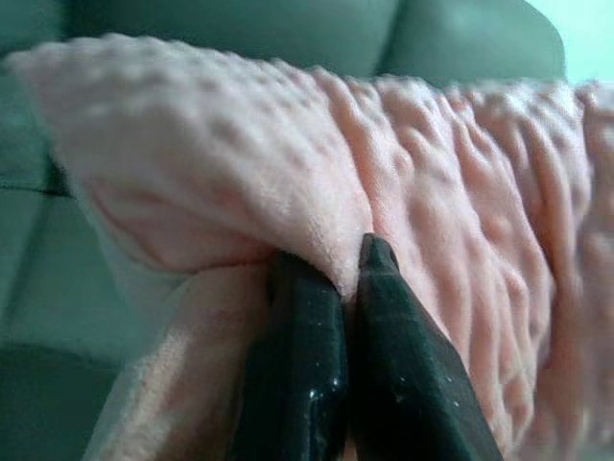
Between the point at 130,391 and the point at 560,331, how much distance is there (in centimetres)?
11.6

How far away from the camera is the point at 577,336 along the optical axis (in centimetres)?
11.5

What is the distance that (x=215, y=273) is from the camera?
8.7cm

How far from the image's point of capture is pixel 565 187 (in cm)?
13.1

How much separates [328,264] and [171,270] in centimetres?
4.6

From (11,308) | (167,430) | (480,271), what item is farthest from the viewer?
(11,308)

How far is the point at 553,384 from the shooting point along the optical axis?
0.377 feet

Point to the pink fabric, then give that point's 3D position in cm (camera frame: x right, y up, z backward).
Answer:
[288,183], at (-0.5, 1.0, -8.2)

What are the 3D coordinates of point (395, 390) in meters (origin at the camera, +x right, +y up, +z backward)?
(0.012, -0.023, -0.056)

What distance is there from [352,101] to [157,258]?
0.283ft

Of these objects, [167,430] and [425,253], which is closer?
[167,430]

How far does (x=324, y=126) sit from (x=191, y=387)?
83mm

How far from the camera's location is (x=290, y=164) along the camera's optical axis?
3.41 inches

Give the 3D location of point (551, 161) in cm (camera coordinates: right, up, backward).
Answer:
(8.3, 2.4, -13.4)

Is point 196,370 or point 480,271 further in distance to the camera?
point 480,271

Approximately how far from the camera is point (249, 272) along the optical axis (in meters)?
0.084

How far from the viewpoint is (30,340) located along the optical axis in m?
0.452

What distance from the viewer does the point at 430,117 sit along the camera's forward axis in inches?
5.49
